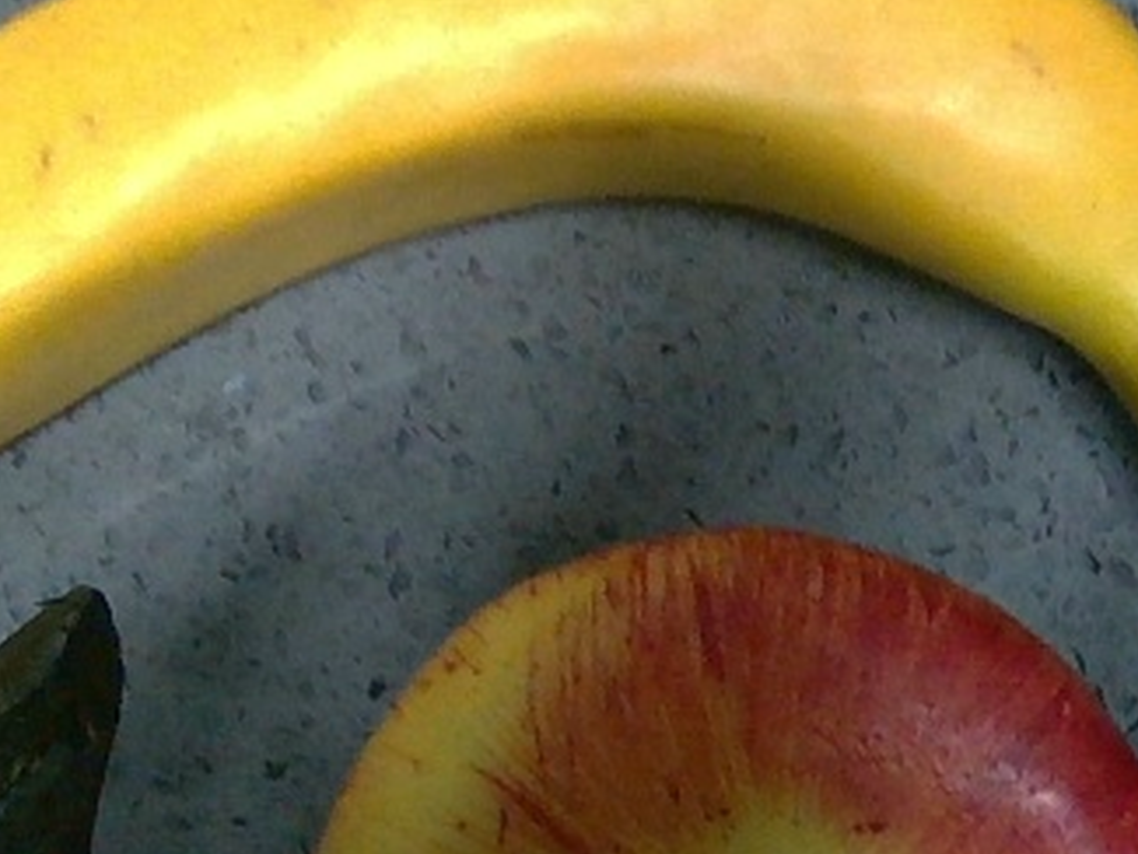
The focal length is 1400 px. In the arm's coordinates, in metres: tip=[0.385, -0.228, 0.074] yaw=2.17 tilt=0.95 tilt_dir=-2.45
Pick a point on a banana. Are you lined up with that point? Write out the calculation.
Banana: at (425, 43)
Where the gripper would land if lowered vertically: (674, 613)
Error right in the picture ≈ -0.024 m
Error up in the picture ≈ 0.061 m
Picture right, in the arm's axes = (cos(yaw), sin(yaw)) = (cos(2.17), sin(2.17)) = (-0.564, 0.826)
Picture up, in the arm's axes = (-sin(yaw), cos(yaw)) = (-0.826, -0.564)
Move = error right × picture right + error up × picture up = -0.024 × (-0.564, 0.826) + 0.061 × (-0.826, -0.564) = (-0.037, -0.054) m
Goal = tip + move = (0.385, -0.228) + (-0.037, -0.054) = (0.348, -0.282) m
Length of the move = √((-0.037)² + (-0.054)²) = 0.065 m
Lined up (within 0.02 m)? 0.065 ≥ 0.02, so no
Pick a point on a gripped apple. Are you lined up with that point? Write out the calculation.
Gripped apple: at (744, 831)
Where the gripper would land if lowered vertically: (674, 613)
Error right in the picture ≈ 0.004 m
Error up in the picture ≈ -0.016 m
Picture right, in the arm's axes = (cos(yaw), sin(yaw)) = (cos(2.17), sin(2.17)) = (-0.564, 0.826)
Picture up, in the arm's axes = (-sin(yaw), cos(yaw)) = (-0.826, -0.564)
Move = error right × picture right + error up × picture up = 0.004 × (-0.564, 0.826) + (-0.016) × (-0.826, -0.564) = (0.011, 0.012) m
Goal = tip + move = (0.385, -0.228) + (0.011, 0.012) = (0.396, -0.216) m
Length of the move = √(0.011² + 0.012²) = 0.016 m
Lined up (within 0.02 m)? 0.016 < 0.02, so yes
